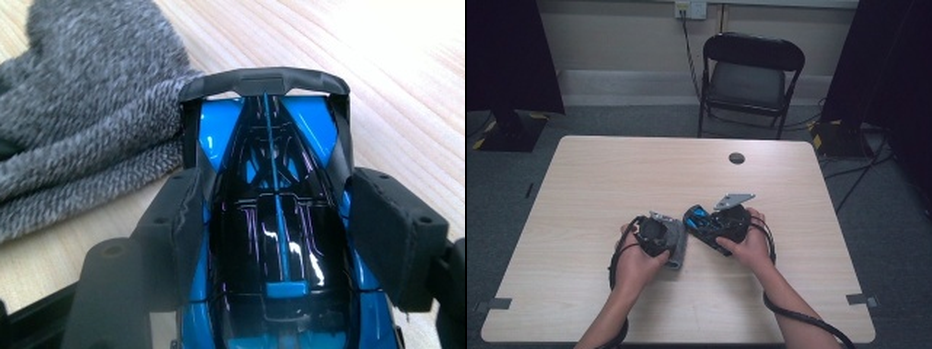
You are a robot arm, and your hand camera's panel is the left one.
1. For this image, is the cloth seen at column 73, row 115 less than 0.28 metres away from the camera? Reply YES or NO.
YES
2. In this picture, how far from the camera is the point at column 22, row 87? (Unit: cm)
12.6 centimetres
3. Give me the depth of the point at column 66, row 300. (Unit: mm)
62 millimetres
